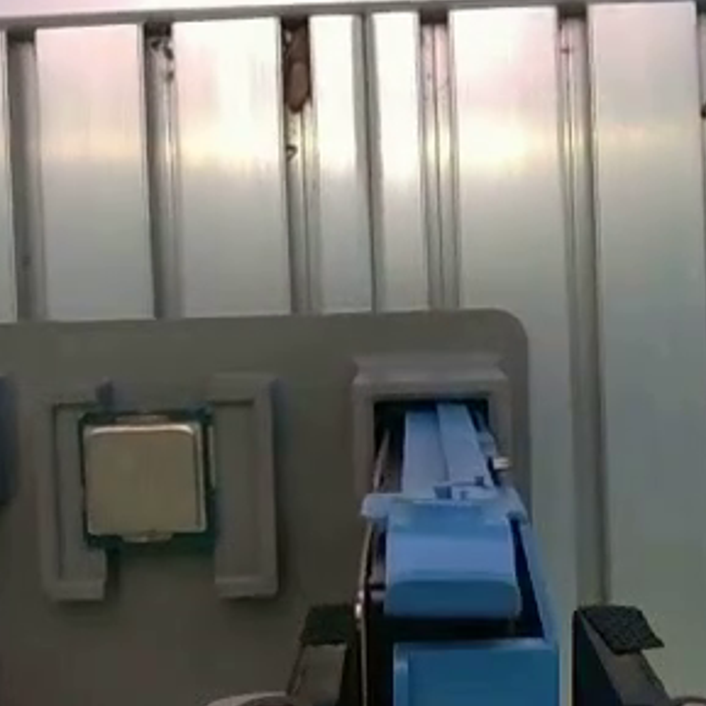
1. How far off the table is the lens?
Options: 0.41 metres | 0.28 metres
0.28 metres
